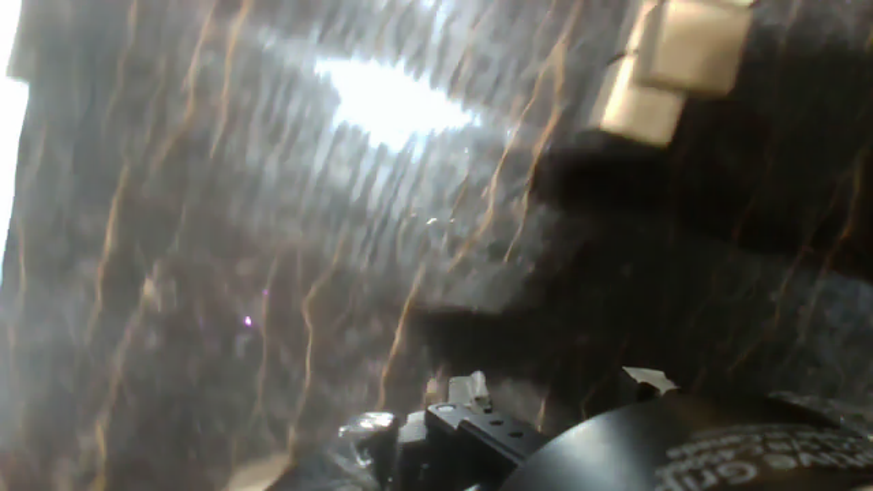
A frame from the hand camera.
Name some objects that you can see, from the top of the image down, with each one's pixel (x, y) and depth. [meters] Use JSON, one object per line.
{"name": "wooden block", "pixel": [696, 48], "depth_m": 0.220}
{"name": "wooden block", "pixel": [626, 109], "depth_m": 0.254}

